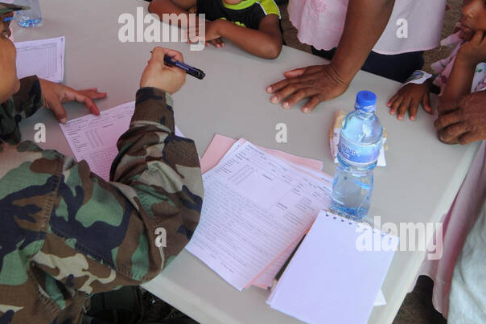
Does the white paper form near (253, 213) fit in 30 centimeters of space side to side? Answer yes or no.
Yes

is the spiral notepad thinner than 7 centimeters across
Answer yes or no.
No

